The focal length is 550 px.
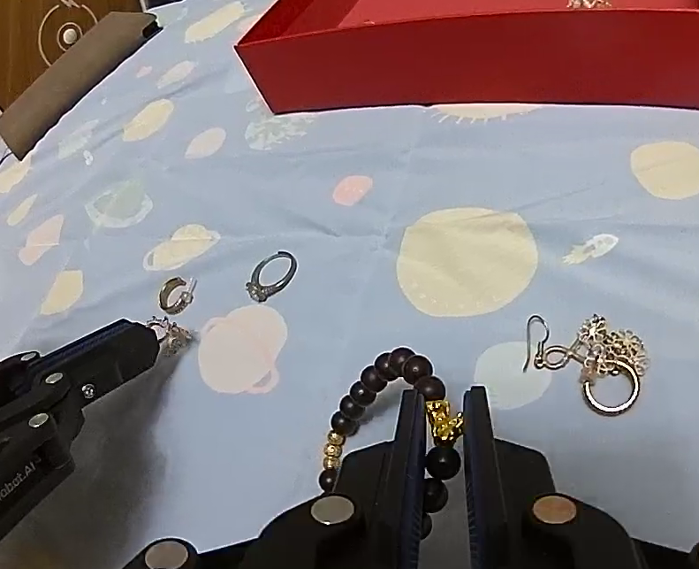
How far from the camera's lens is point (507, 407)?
0.155 metres

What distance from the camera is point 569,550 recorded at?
0.215 feet

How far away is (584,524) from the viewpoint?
0.069 m

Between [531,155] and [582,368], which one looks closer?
[582,368]

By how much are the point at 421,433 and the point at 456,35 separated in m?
0.173

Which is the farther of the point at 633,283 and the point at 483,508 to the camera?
the point at 633,283

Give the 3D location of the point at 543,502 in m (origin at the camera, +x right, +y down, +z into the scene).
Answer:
(0.029, 0.034, 0.075)

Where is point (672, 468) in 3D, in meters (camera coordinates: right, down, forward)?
(0.086, 0.052, 0.124)

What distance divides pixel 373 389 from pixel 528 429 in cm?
4.7

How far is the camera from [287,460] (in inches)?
6.86

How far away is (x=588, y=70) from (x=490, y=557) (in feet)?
0.645

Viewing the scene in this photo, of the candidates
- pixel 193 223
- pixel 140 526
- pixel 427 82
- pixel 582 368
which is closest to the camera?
pixel 582 368

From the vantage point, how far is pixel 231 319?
0.725 feet

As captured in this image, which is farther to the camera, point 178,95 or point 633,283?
point 178,95

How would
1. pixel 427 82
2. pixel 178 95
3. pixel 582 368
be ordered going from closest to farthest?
pixel 582 368, pixel 427 82, pixel 178 95

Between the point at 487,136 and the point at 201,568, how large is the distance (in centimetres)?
20.3

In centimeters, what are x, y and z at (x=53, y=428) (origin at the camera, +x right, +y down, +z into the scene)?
(-8.2, 3.9, 12.9)

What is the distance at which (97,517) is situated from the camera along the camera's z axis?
0.626 ft

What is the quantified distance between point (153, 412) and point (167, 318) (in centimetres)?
4.6

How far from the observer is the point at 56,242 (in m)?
0.323

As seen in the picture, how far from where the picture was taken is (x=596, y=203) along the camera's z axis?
18.3 centimetres

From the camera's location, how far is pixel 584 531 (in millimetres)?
68

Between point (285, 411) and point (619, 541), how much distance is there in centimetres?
13.6
